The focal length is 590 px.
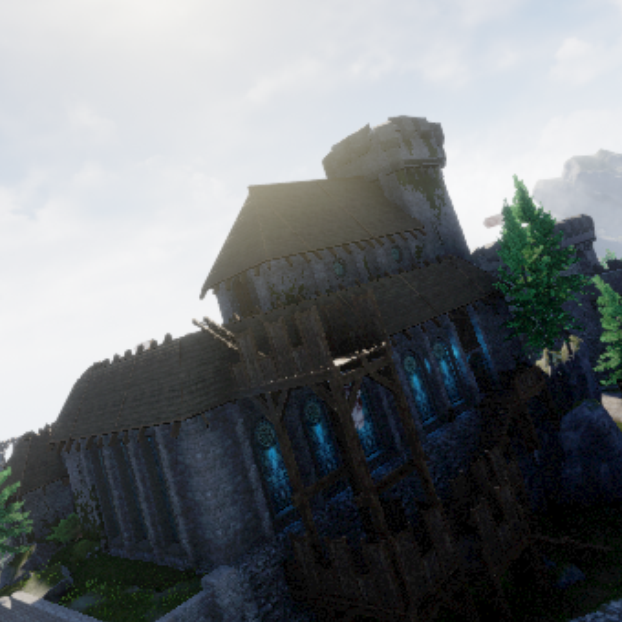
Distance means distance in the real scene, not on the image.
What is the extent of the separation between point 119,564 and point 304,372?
15701 millimetres

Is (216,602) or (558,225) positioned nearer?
(216,602)

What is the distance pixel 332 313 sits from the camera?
25.0m

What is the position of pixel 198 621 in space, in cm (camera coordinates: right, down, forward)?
(-399, 1066, 2303)

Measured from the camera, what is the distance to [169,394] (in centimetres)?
2609

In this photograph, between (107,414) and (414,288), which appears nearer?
(107,414)

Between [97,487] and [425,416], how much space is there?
17934 millimetres

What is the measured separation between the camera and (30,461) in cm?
4386

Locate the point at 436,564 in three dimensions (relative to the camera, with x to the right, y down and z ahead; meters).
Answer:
(4.38, 8.59, 22.42)

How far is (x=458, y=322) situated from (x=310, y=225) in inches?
454

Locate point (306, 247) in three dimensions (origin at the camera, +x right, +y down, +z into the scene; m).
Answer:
(-0.29, -3.95, 35.02)

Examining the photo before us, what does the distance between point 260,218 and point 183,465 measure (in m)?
15.4

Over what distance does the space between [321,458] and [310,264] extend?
11.4m

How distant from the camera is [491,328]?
41.2 meters

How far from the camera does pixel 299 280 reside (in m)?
34.7

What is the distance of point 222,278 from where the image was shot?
119ft

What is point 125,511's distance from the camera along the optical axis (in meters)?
30.7

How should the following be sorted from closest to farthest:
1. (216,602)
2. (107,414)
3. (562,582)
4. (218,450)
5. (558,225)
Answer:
(216,602) < (218,450) < (562,582) < (107,414) < (558,225)

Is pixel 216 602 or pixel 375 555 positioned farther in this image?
pixel 216 602

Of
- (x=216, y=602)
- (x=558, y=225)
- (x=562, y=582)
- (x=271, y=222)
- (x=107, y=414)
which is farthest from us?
(x=558, y=225)

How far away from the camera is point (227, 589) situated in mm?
23696

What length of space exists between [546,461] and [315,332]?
914 inches

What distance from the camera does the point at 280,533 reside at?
26.9m
